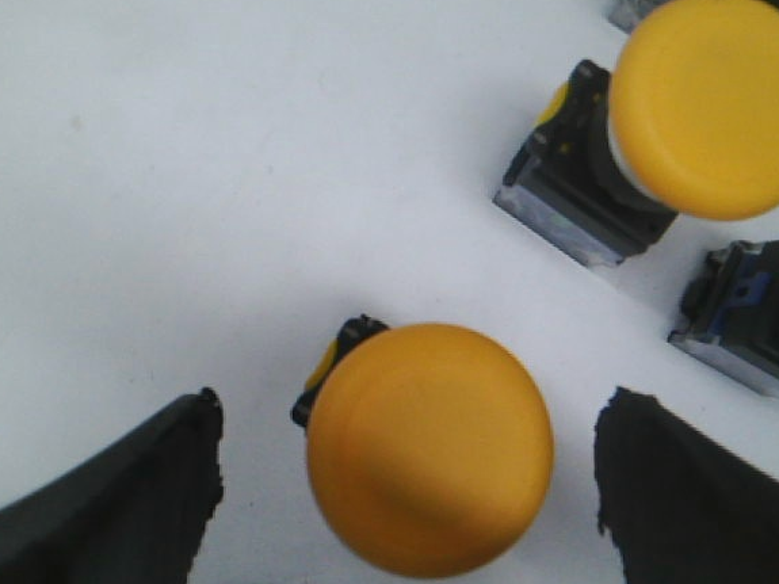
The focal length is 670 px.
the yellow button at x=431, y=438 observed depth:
0.10 meters.
